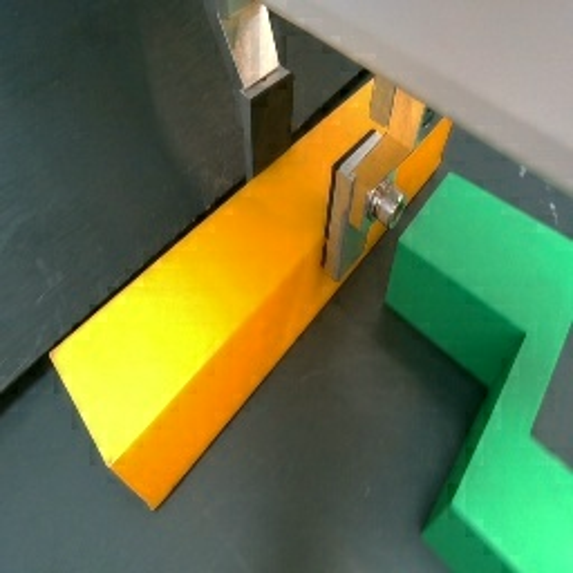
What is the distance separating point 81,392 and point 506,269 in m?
0.146

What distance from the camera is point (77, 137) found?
0.498ft

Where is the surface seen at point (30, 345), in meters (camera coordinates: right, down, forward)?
(-0.101, 0.017, 0.141)

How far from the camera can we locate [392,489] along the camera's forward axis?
122 millimetres

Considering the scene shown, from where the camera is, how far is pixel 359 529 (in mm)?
117

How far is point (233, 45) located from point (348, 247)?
2.57 inches

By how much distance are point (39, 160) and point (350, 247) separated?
0.427ft

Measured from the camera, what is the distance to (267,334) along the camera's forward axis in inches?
4.97

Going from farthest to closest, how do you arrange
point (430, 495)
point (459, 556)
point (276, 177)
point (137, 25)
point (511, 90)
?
point (137, 25), point (276, 177), point (430, 495), point (459, 556), point (511, 90)

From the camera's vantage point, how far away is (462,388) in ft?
0.458

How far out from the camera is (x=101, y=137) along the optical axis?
0.516 feet

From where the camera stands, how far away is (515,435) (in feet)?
0.326

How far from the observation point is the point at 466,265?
131 mm

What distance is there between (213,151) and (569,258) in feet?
0.531

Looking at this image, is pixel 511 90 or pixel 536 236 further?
pixel 536 236

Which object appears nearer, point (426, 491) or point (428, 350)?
point (426, 491)

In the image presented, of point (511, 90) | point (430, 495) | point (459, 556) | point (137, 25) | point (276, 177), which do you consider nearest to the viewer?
point (511, 90)

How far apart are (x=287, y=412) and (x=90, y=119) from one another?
129 mm

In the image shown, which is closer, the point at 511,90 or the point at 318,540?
the point at 511,90

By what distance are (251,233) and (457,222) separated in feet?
0.276

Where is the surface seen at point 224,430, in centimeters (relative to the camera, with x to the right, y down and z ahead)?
(-2.1, 4.1, 13.4)

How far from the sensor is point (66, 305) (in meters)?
0.148

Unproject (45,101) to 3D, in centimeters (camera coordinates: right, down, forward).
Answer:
(-9.8, -5.9, 14.6)
